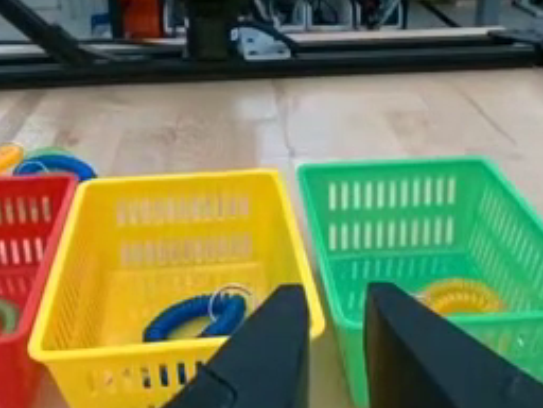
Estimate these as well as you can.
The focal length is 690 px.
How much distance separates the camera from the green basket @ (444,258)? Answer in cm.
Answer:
39.7 cm
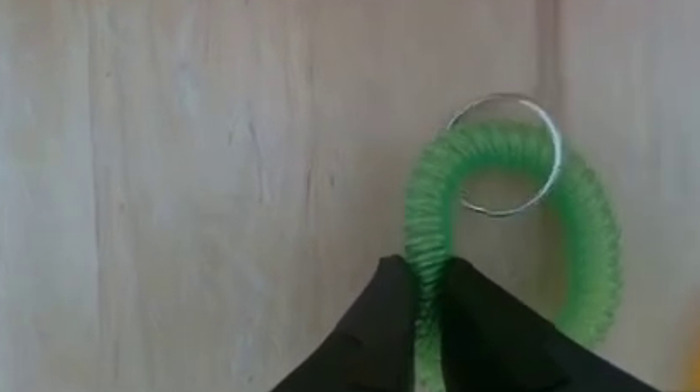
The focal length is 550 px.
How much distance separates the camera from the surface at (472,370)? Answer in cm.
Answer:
7.7 cm
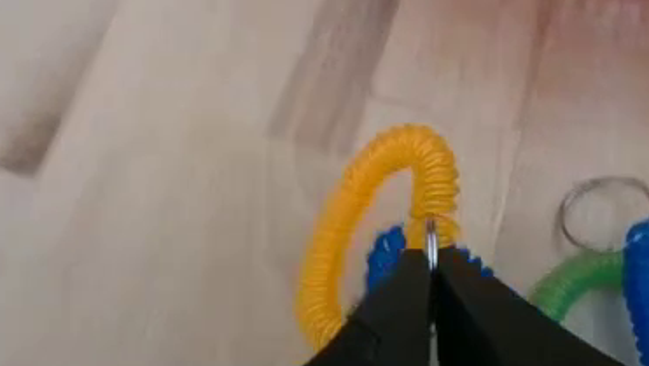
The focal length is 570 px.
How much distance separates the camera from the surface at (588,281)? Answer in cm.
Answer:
14.0 cm
